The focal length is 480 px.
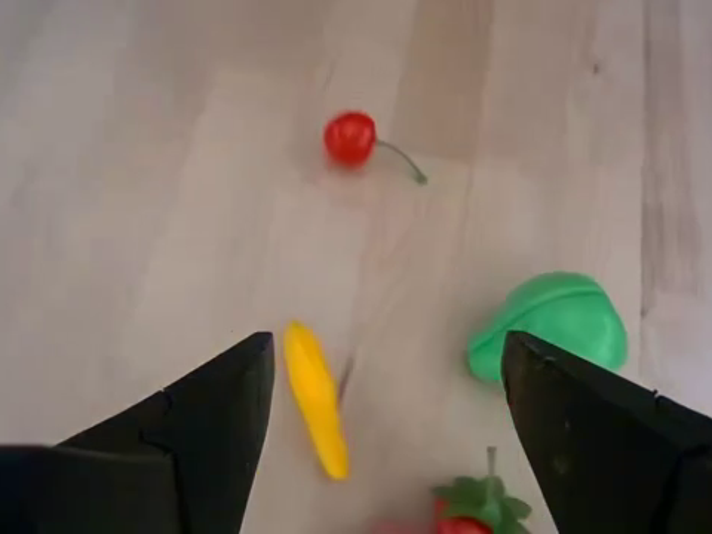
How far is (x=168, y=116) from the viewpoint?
23.3 cm

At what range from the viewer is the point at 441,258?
0.771ft

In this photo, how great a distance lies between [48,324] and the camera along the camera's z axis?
0.20 metres

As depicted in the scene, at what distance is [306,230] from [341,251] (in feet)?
0.06

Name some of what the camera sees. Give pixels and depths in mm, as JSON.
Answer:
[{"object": "thin stem", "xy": [420, 177], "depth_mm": 247}]

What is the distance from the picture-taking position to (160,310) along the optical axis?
0.20 metres

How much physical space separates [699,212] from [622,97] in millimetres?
78

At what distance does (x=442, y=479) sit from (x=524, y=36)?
0.25 m

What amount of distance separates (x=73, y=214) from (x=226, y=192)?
0.07 meters

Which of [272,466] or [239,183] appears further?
[239,183]

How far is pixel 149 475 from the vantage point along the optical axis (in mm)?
49

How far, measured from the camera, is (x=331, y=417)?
19.2cm

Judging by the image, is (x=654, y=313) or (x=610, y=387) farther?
(x=654, y=313)

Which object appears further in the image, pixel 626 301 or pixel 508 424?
pixel 626 301

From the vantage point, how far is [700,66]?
0.30 metres

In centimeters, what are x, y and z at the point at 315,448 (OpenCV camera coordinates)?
(-1.7, 7.5, 19.7)

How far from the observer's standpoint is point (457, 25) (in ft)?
0.92

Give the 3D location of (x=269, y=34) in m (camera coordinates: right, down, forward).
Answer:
(-0.047, -0.126, 0.258)
